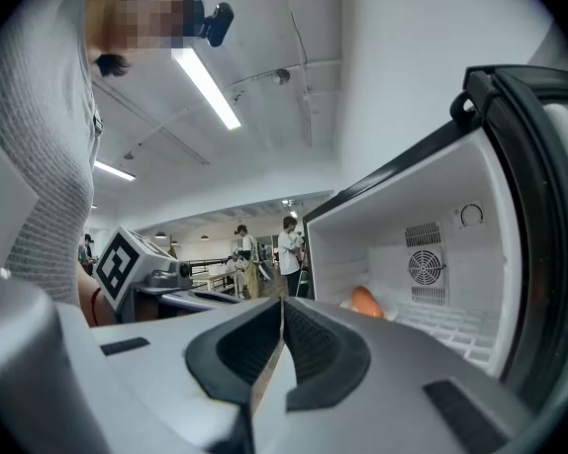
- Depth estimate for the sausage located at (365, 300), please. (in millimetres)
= 292
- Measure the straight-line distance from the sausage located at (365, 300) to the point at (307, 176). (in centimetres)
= 272.0
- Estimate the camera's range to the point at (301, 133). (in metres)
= 2.602
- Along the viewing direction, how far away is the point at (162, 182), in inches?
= 122.0
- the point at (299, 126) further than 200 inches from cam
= No.
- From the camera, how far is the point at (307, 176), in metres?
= 2.754
